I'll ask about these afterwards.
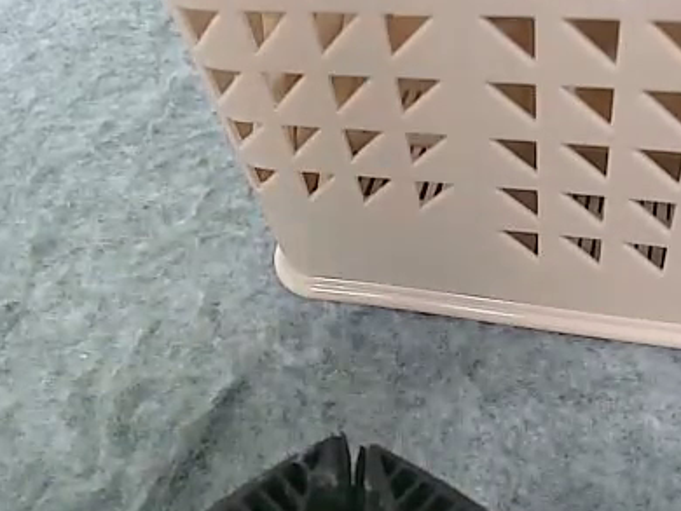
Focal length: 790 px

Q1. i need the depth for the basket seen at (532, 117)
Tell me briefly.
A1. Its depth is about 165 mm.

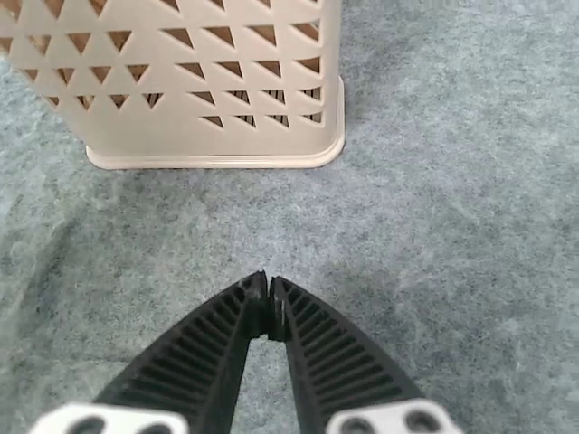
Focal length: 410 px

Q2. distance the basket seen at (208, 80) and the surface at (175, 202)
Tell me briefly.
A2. Just about 67 mm.

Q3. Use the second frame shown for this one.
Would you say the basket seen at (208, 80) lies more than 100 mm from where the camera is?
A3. Yep.

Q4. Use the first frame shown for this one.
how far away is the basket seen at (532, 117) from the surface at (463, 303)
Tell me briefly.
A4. It's about 70 mm.

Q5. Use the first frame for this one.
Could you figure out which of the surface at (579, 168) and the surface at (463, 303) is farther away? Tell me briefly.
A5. The more distant is the surface at (463, 303).

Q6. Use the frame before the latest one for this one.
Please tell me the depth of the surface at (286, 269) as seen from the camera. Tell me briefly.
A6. 243 mm.

